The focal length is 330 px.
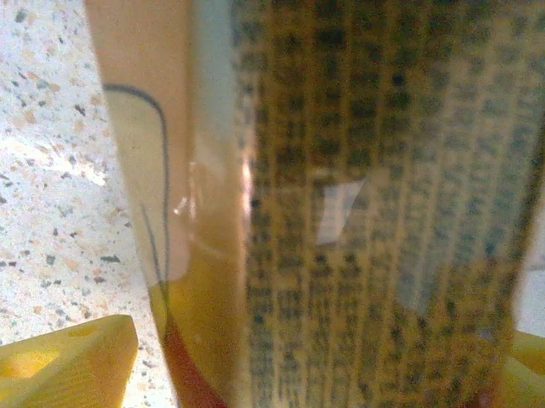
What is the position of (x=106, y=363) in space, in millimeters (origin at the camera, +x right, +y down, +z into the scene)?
(-39, 37, 77)

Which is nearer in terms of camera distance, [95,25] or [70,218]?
[95,25]

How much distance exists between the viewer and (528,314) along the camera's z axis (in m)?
0.126

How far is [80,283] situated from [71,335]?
32 millimetres

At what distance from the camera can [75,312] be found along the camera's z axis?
0.109 metres

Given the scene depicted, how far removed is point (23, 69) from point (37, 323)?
3.18 inches

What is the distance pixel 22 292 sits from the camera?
104mm

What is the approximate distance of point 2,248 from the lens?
97mm

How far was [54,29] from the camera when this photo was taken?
0.075 metres

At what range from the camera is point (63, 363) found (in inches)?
2.50

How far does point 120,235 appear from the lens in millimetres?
99

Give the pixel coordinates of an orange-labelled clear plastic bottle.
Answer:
(358,212)

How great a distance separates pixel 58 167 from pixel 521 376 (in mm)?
115

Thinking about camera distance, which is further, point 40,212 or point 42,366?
point 40,212

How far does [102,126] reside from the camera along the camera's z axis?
0.086 m

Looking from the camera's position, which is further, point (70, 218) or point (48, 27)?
point (70, 218)

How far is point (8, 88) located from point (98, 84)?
0.85 inches

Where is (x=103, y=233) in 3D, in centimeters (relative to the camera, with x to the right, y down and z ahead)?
(-5.1, 0.8, 9.8)
